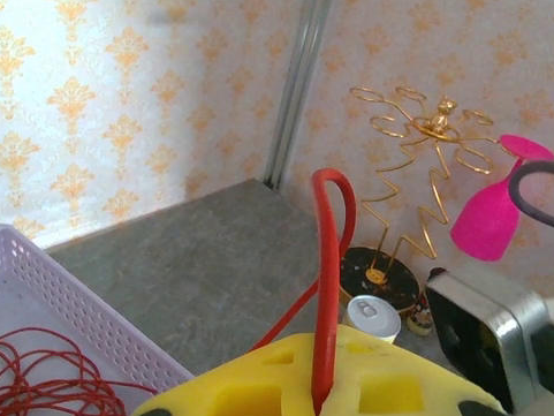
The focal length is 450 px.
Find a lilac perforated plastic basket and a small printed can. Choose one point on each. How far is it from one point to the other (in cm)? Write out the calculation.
Lilac perforated plastic basket: at (13, 287), depth ≈ 56.1 cm
Small printed can: at (369, 315), depth ≈ 60.7 cm
Offset across the image ≈ 45.2 cm
Depth offset = 60.7 - 56.1 = 4.6 cm
Distance = √(offset across the image² + depth offset²) = √(45.2² + 4.6²) = 45.4 cm
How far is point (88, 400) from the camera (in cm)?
46.8
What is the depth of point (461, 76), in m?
0.703
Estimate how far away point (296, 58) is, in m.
0.847
